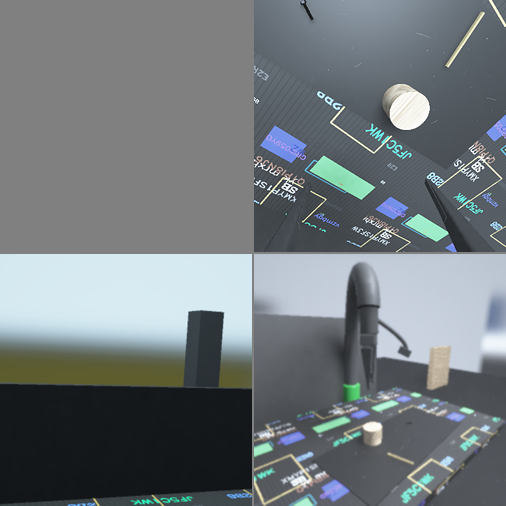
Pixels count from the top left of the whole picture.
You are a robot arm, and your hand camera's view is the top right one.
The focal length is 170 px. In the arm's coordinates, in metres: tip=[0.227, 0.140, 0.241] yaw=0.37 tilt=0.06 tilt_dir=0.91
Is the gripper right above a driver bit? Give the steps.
Driver bit: at (464, 39)
Going straight down, the gripper lands at: (355, 112)
Gap right in the image ≈ 0.147 m
Gap up in the image ≈ 0.101 m
Image right, in the arm's axes = (cos(yaw), sin(yaw)) = (cos(0.37), sin(0.37)) = (0.932, 0.362)
Image up, in the arm's axes = (-sin(yaw), cos(yaw)) = (-0.362, 0.932)
Move = gap right × image right + gap up × image up = 0.147 × (0.932, 0.362) + 0.101 × (-0.362, 0.932) = (0.100, 0.147) m
Target = tip + move = (0.227, 0.140) + (0.100, 0.147) = (0.327, 0.287) m
Length of the move = √(0.100² + 0.147²) = 0.178 m
Lined up (within 0.02 m)? 0.178 ≥ 0.02, so no
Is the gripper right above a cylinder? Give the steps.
Cylinder: at (405, 106)
Going straight down, the gripper lands at: (355, 112)
Gap right in the image ≈ 0.062 m
Gap up in the image ≈ 0.023 m
Image right, in the arm's axes = (cos(yaw), sin(yaw)) = (cos(0.37), sin(0.37)) = (0.932, 0.362)
Image up, in the arm's axes = (-sin(yaw), cos(yaw)) = (-0.362, 0.932)
Move = gap right × image right + gap up × image up = 0.062 × (0.932, 0.362) + 0.023 × (-0.362, 0.932) = (0.049, 0.044) m
Target = tip + move = (0.227, 0.140) + (0.049, 0.044) = (0.276, 0.184) m
Length of the move = √(0.049² + 0.044²) = 0.066 m
Lined up (within 0.02 m)? 0.066 ≥ 0.02, so no
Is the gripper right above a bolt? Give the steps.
Bolt: at (306, 8)
Going straight down, the gripper lands at: (355, 112)
Gap right in the image ≈ -0.056 m
Gap up in the image ≈ 0.133 m
Image right, in the arm's axes = (cos(yaw), sin(yaw)) = (cos(0.37), sin(0.37)) = (0.932, 0.362)
Image up, in the arm's axes = (-sin(yaw), cos(yaw)) = (-0.362, 0.932)
Move = gap right × image right + gap up × image up = -0.056 × (0.932, 0.362) + 0.133 × (-0.362, 0.932) = (-0.100, 0.104) m
Target = tip + move = (0.227, 0.140) + (-0.100, 0.104) = (0.127, 0.244) m
Length of the move = √((-0.100)² + 0.104²) = 0.144 m
Lined up (within 0.02 m)? 0.144 ≥ 0.02, so no
